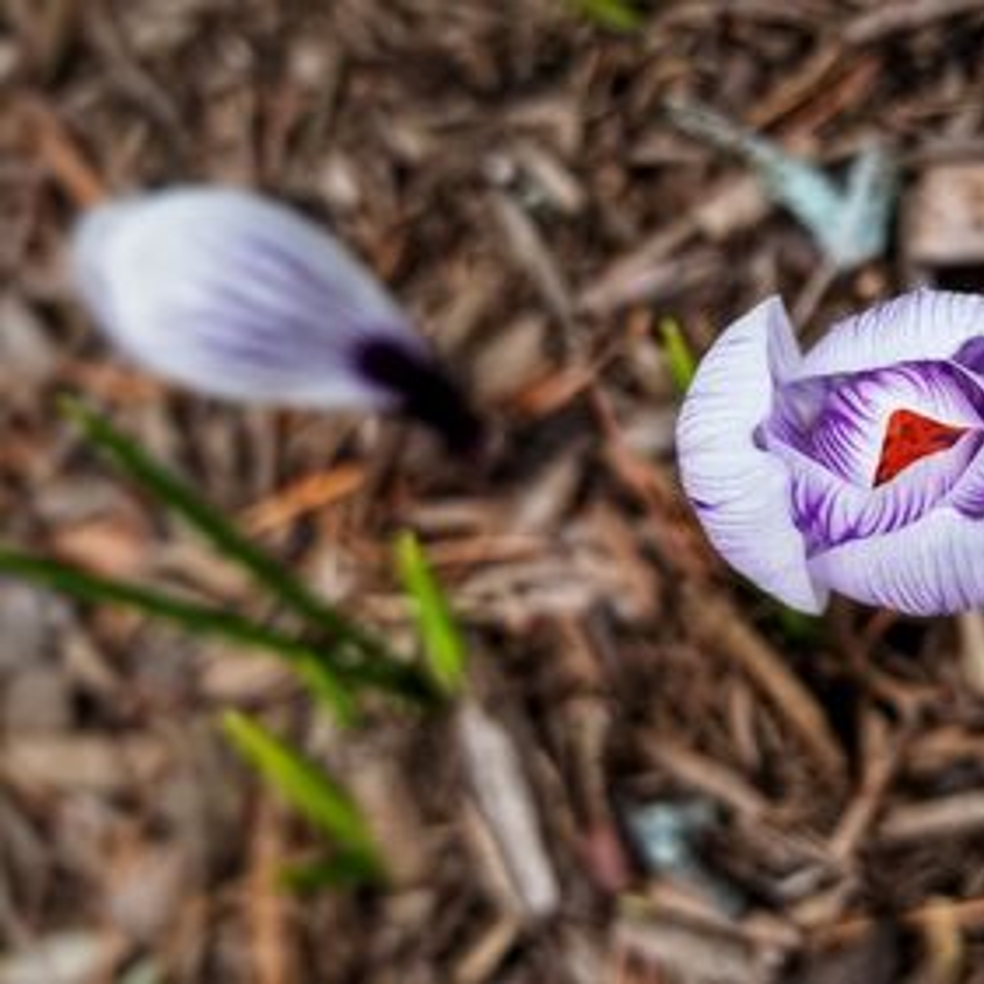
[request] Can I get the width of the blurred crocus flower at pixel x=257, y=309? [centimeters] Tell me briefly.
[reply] About 2.1 cm.
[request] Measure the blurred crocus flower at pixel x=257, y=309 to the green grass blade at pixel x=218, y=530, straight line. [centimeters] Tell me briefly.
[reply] Looks like 2.5 cm.
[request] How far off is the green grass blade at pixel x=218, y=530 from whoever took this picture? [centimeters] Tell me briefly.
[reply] Around 29.0 cm.
